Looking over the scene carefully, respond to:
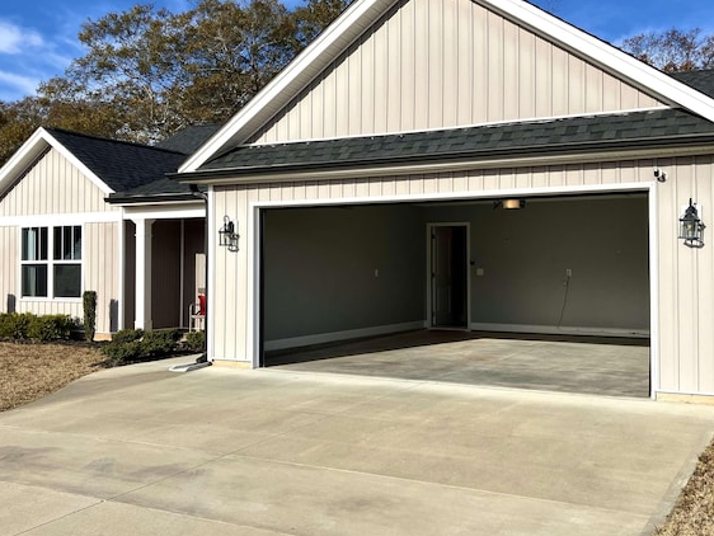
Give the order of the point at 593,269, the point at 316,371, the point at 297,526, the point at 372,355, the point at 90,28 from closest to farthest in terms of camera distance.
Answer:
the point at 297,526
the point at 316,371
the point at 372,355
the point at 593,269
the point at 90,28

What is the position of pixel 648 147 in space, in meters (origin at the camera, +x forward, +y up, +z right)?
(7.85, 1.27, 3.08)

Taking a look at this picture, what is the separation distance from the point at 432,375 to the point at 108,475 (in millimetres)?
5334

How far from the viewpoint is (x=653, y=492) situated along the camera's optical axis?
5.02m

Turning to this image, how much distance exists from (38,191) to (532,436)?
1256cm

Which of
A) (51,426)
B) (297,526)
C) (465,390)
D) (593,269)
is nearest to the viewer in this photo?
(297,526)

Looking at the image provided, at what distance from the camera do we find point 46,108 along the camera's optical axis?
3613 cm

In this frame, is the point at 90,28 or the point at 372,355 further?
the point at 90,28

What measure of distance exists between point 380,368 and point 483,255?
6.67m

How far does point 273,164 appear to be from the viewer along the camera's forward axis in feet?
33.6

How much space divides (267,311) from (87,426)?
5.28 m

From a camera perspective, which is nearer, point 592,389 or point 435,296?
point 592,389

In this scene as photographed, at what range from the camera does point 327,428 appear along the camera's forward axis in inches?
275

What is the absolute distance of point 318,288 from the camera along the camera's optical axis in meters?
13.7

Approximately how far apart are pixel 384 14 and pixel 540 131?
118 inches

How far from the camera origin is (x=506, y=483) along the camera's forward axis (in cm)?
527

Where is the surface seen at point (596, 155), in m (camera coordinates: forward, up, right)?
(8.21, 1.24, 2.65)

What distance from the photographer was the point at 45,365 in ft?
37.5

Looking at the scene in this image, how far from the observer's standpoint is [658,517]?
4.53 m

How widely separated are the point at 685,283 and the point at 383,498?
4.62 meters

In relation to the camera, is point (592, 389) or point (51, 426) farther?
point (592, 389)

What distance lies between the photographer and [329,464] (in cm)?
582

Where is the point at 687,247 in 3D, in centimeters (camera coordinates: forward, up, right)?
(789, 22, 351)
